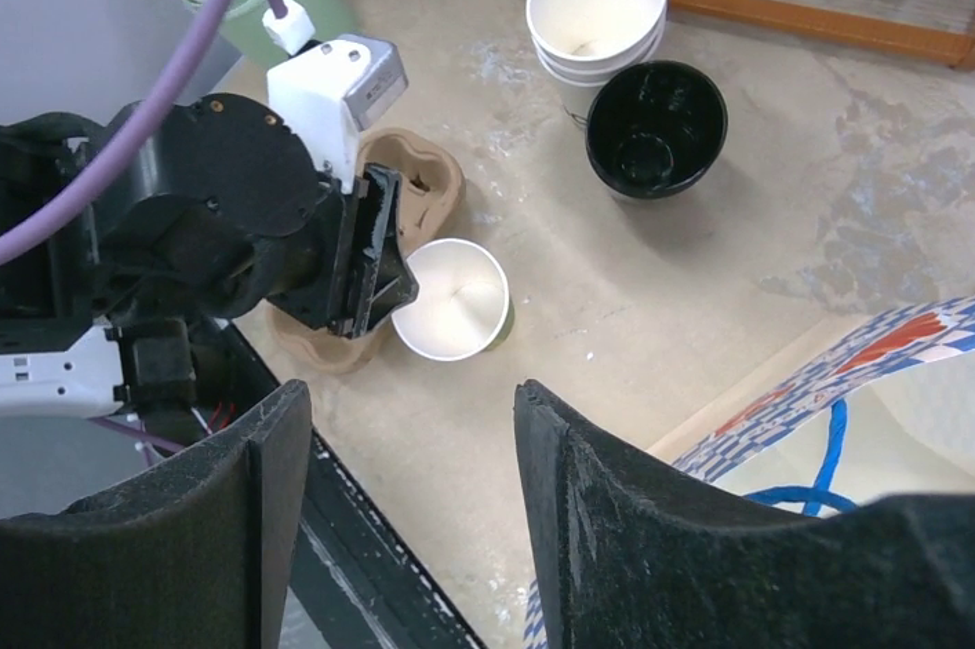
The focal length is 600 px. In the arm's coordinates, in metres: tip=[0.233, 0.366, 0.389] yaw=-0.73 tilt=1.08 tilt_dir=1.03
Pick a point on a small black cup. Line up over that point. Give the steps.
Small black cup: at (657, 126)
Where the gripper would land: (560, 412)
Error right in the picture ≈ 0.086 m
Error up in the picture ≈ 0.218 m
Picture right, in the arm's axes = (cos(yaw), sin(yaw)) = (cos(-0.73), sin(-0.73)) = (0.745, -0.667)
Picture up, in the arm's axes = (-sin(yaw), cos(yaw)) = (0.667, 0.745)
Move = error right · picture right + error up · picture up = 0.086 · (0.745, -0.667) + 0.218 · (0.667, 0.745) = (0.209, 0.105) m
Goal = tip + move = (0.233, 0.366) + (0.209, 0.105) = (0.442, 0.471) m
Length of the move = √(0.209² + 0.105²) = 0.234 m
Lined up already (within 0.02 m)? 0.234 ≥ 0.02, so no
